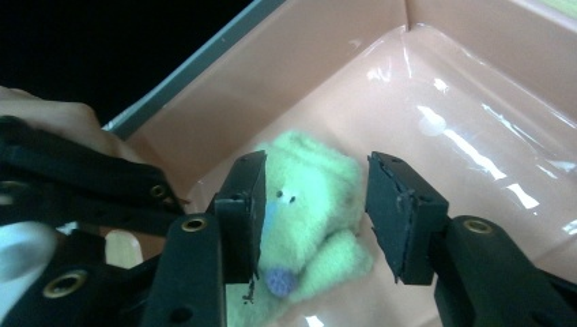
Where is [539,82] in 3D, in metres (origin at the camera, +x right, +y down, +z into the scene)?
(0.138, -0.044, 0.161)

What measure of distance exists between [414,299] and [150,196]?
0.471ft

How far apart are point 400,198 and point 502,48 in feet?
0.49

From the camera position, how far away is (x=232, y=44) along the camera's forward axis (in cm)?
18.8

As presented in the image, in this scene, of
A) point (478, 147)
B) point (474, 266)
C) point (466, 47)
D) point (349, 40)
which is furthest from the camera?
point (349, 40)

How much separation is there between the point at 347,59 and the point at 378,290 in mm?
167

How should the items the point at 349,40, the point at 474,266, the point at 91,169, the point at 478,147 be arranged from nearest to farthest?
the point at 474,266 → the point at 91,169 → the point at 478,147 → the point at 349,40

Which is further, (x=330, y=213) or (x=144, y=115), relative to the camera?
(x=144, y=115)

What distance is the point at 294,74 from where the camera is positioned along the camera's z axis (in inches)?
8.73

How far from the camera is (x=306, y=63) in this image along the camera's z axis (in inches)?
8.62

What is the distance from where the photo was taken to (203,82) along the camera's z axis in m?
0.20

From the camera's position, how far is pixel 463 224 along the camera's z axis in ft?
0.23

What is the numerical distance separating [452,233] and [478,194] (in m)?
0.12

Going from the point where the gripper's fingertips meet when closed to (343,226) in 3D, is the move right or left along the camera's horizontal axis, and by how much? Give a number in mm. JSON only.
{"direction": "right", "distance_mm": 21}

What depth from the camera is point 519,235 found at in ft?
0.49

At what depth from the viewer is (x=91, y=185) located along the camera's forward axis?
0.296ft

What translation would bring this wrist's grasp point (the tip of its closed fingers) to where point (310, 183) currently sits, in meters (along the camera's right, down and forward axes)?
(0.003, 0.004, 0.042)

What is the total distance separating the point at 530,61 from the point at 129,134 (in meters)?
0.25

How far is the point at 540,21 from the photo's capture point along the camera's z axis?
13.9cm

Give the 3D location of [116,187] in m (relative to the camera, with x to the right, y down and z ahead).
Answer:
(-0.055, 0.008, 0.094)

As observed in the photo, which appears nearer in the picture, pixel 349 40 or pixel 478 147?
pixel 478 147

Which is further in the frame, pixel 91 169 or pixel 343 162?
pixel 343 162

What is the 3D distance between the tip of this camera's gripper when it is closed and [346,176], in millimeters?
49

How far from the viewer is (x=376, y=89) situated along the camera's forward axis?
8.53 inches

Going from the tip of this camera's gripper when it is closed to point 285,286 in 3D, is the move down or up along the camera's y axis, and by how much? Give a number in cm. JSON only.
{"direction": "down", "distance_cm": 5.6}

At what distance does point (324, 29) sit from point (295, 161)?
0.332ft

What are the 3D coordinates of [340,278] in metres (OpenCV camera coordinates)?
(0.028, 0.060, 0.154)
